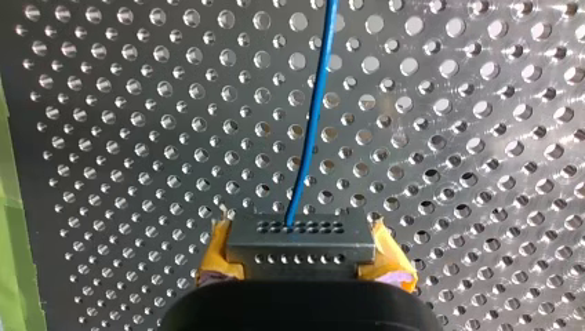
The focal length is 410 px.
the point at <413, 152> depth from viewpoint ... 23.7 cm
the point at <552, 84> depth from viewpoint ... 21.1 cm
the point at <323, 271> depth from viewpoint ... 11.7 cm
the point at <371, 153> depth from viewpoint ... 24.2 cm
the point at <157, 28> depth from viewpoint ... 23.7 cm
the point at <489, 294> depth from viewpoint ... 26.2 cm
